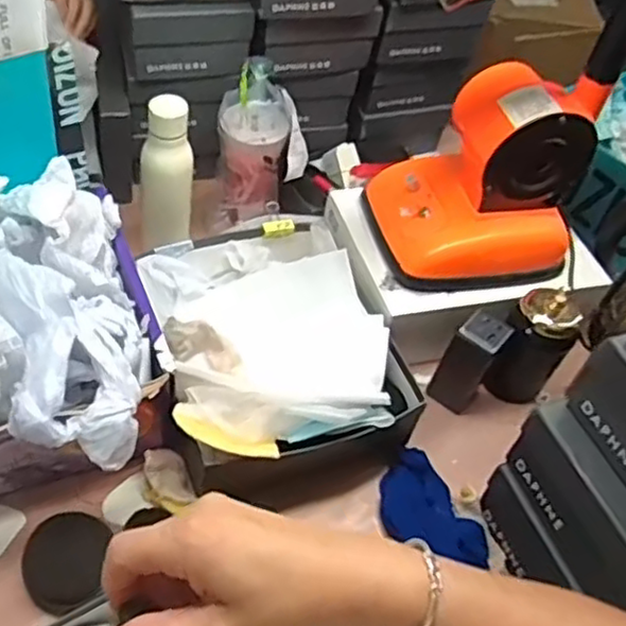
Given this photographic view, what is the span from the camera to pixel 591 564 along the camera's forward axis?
0.661 metres

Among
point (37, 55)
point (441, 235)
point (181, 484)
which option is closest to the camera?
point (37, 55)

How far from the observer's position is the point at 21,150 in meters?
0.734

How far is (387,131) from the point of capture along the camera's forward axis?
51.00 inches

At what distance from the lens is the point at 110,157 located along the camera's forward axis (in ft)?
3.253

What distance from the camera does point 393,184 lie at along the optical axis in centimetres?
91.1

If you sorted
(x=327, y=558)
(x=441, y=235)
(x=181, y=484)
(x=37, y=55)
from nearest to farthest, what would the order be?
(x=327, y=558)
(x=37, y=55)
(x=181, y=484)
(x=441, y=235)

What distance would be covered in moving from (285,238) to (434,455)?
33.3 cm

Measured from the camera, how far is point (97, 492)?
0.758 meters

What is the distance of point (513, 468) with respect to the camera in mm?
743

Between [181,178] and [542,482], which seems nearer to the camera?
[542,482]

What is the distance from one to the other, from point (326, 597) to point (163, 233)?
690mm

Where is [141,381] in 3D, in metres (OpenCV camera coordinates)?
(-0.173, 0.069, 0.702)

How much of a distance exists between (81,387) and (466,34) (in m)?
0.736

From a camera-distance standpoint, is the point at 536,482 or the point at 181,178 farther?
the point at 181,178

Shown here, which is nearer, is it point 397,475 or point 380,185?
point 397,475

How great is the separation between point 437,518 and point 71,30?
2.515 feet

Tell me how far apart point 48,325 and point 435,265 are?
1.484 ft

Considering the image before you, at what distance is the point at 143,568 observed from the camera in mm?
329

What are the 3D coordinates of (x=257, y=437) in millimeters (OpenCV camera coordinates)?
(-58, 124, 708)

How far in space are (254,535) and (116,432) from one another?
12.93 inches

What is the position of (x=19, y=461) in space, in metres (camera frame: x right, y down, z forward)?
(-0.295, 0.149, 0.686)

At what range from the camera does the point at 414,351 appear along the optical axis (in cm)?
89.8
